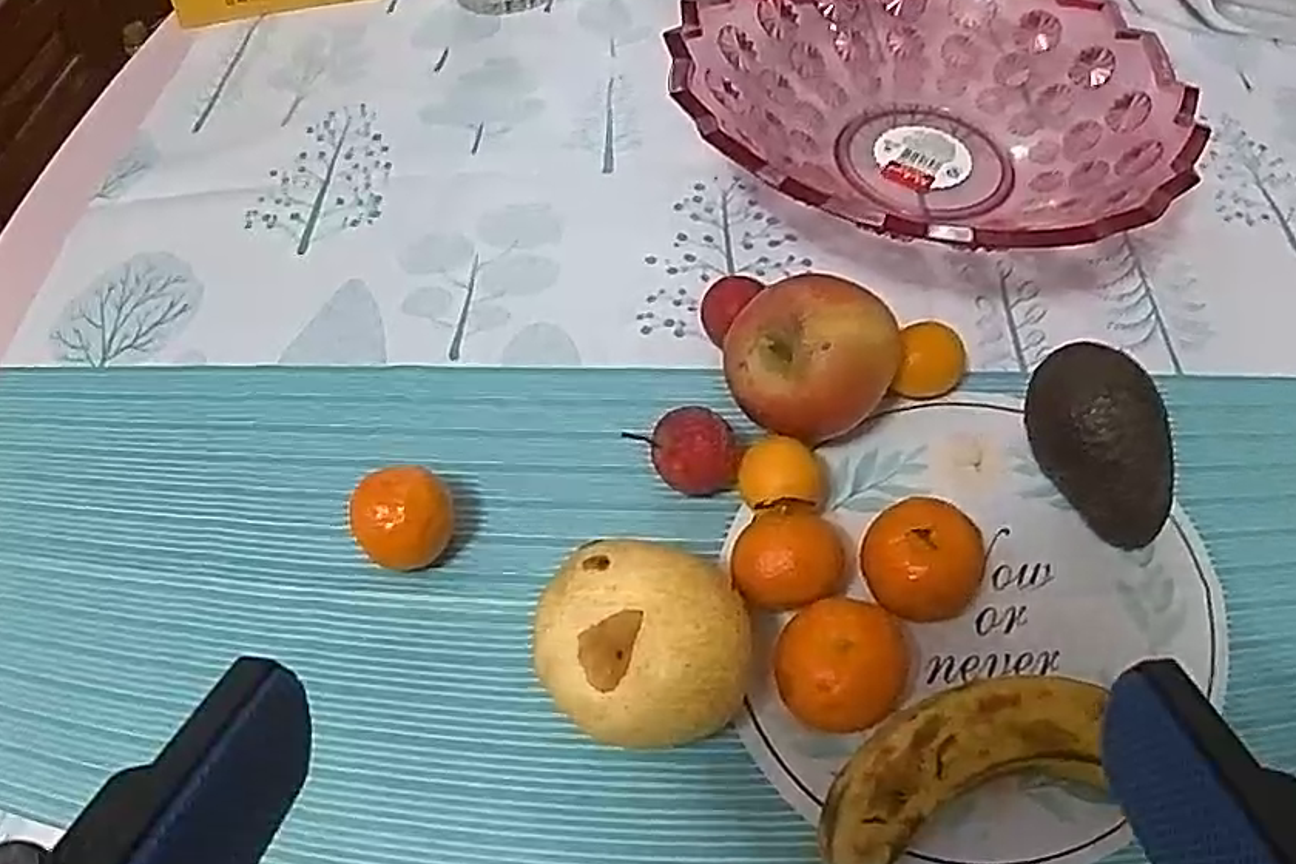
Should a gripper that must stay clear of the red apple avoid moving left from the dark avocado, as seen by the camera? yes
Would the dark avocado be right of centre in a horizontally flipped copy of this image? no
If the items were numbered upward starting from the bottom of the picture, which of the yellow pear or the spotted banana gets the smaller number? the spotted banana
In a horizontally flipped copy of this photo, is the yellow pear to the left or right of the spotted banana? right
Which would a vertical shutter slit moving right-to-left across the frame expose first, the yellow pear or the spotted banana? the spotted banana
